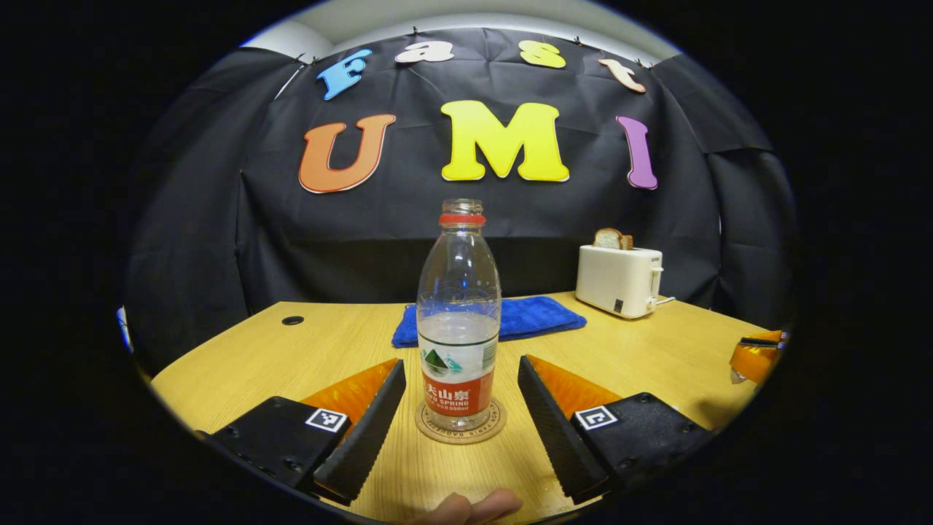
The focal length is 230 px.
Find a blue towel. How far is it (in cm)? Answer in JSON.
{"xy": [536, 316], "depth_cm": 38.3}
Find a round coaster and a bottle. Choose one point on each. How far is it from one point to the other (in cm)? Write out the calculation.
Round coaster: pixel (448, 436), depth ~ 13.8 cm
Bottle: pixel (458, 314), depth ~ 13.1 cm
Offset across the image ~ 12.1 cm
Depth offset = 13.8 - 13.1 = 0.7 cm
Total distance = sqrt(offset across the image**2 + depth offset**2) = sqrt(12.1**2 + 0.7**2) = 12.1 cm
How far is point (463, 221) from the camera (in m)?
0.14
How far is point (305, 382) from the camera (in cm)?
19.7
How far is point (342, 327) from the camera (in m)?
0.38
